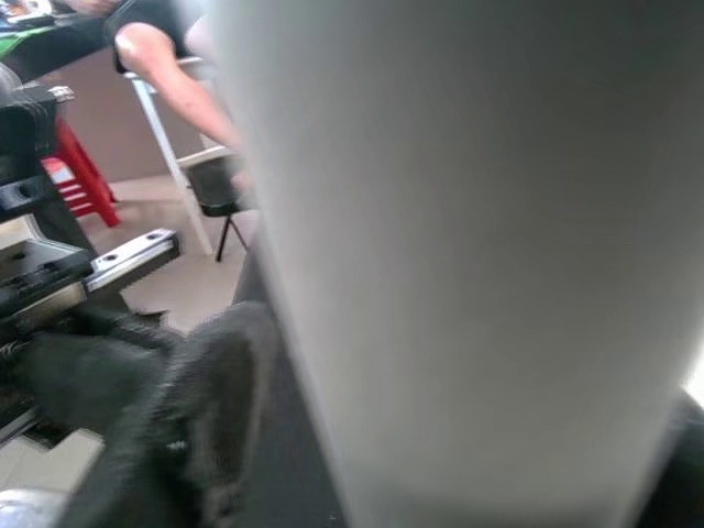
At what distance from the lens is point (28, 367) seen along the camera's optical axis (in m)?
0.13

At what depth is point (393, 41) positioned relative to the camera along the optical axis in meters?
0.04

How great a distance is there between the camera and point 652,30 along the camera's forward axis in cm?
3.8

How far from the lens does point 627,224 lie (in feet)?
0.15

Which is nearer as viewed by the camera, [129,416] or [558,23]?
[558,23]

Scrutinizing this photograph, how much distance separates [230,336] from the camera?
75 mm

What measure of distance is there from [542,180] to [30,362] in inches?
5.90

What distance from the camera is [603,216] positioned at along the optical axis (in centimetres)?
4.6

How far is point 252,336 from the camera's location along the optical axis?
0.259ft

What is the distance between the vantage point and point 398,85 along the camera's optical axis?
4.2cm

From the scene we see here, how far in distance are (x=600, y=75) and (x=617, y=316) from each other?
0.091 feet

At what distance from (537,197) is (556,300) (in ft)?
0.04

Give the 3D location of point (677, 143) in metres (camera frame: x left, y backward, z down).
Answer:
(-0.032, -0.043, -0.011)

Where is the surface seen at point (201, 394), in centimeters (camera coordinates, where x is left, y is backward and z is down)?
(2.2, -6.3, 1.9)

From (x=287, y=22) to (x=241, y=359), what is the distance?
0.05 m

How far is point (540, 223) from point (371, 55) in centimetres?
2.4

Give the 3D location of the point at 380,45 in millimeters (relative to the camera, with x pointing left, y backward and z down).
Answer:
(-2, -40, -19)

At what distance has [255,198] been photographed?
5.6cm

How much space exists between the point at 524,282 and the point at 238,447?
5.0 cm

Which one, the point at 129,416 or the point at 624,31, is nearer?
the point at 624,31
